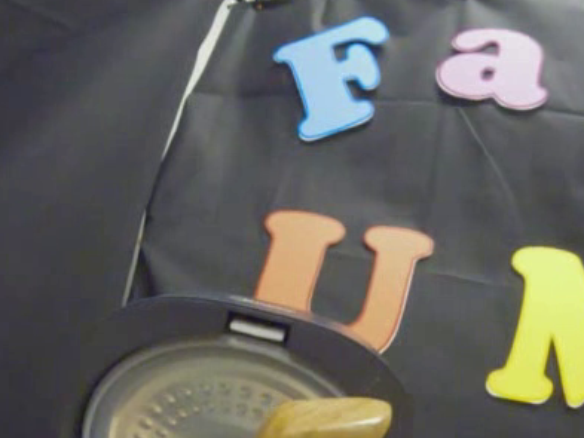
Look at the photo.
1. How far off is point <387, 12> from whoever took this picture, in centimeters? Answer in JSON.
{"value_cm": 101.8}
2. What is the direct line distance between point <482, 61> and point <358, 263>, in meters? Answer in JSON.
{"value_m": 0.549}
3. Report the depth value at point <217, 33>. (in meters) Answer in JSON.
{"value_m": 1.130}
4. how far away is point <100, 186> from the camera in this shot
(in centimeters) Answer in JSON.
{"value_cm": 89.3}
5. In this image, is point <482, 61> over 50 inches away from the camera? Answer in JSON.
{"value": false}
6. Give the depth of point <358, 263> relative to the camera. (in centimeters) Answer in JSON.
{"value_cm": 83.6}
